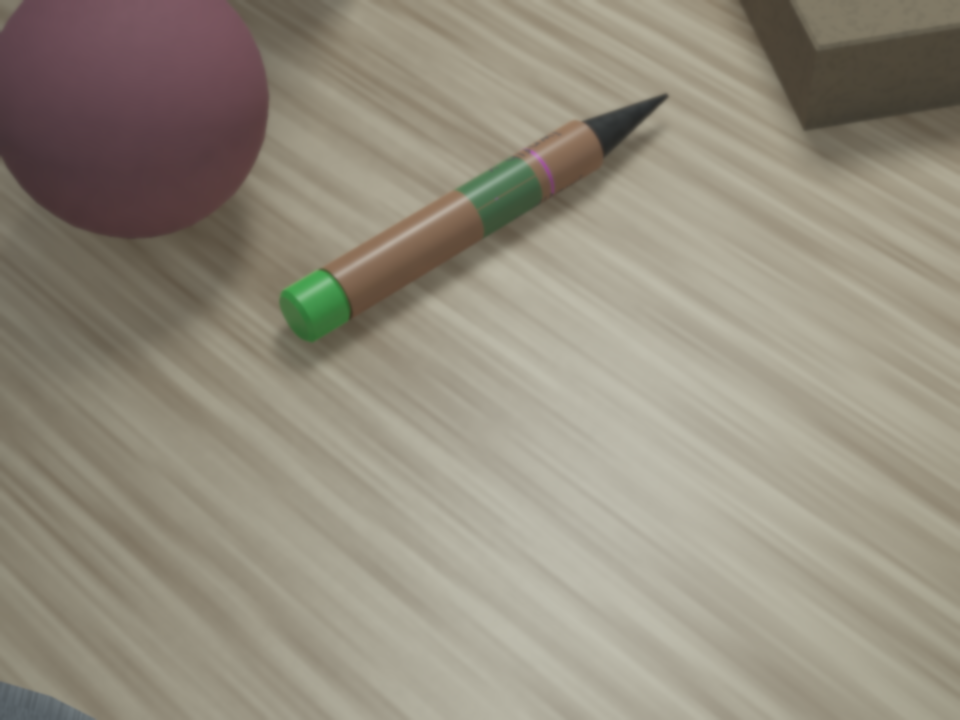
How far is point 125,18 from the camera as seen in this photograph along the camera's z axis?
1.055ft

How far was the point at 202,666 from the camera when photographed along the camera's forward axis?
294 mm

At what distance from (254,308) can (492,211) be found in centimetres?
5.3

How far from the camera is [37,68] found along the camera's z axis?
1.056ft

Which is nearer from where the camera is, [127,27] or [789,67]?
[127,27]

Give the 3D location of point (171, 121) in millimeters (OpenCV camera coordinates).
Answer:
(-59, -46, 323)

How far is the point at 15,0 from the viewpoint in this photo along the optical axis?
1.363ft

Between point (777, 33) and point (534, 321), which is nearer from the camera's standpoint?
point (534, 321)

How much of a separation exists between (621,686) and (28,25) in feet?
0.55

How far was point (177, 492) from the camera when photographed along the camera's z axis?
0.32 meters

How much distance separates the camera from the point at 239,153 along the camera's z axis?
33.8 centimetres

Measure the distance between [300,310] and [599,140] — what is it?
7.8cm

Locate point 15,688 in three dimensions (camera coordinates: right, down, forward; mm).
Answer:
(-75, 53, 272)

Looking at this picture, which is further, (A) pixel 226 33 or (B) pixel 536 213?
(B) pixel 536 213

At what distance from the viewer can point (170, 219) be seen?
33.9 centimetres

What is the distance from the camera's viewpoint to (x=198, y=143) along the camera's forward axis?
32.8 centimetres

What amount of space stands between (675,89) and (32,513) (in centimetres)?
17.3
